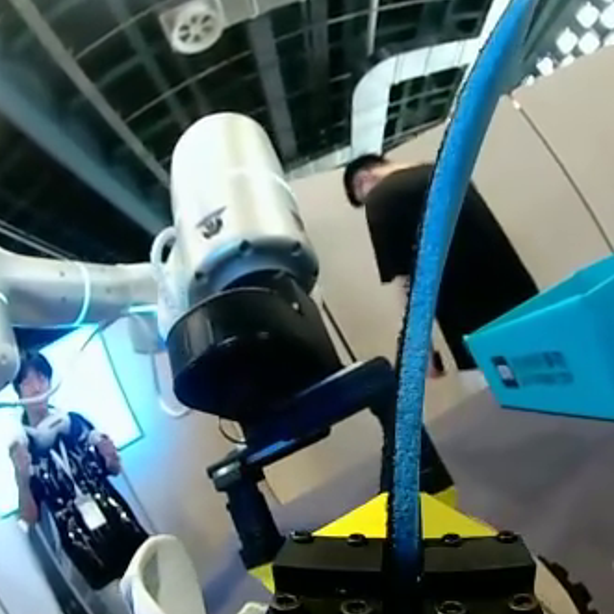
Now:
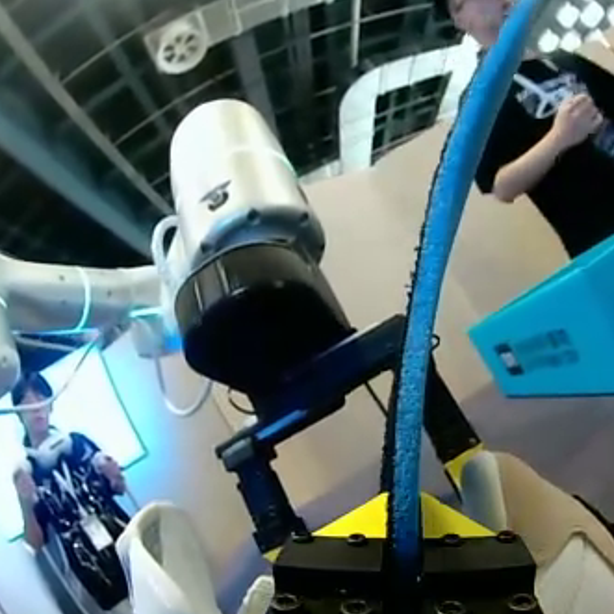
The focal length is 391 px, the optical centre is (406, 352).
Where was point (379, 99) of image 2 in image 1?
[393, 88]
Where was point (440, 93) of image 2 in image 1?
[455, 85]
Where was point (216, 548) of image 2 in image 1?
[206, 528]
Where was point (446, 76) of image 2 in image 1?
[462, 69]
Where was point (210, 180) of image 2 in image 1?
[207, 203]
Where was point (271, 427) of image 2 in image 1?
[260, 453]
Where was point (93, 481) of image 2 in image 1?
[89, 461]
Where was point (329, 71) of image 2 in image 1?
[344, 57]
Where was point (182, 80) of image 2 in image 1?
[196, 60]
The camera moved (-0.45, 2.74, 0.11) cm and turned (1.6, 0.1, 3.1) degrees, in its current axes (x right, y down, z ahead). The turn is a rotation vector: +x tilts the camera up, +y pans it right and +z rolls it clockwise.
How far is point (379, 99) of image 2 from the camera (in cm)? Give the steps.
Same point in image 1: (393, 88)
Lens distortion: too large to triangulate
Depth by eye ≈ 511.9 cm
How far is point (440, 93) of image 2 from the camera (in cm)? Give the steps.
Same point in image 1: (455, 85)
Lens distortion: too large to triangulate
Depth by eye ≈ 528.1 cm
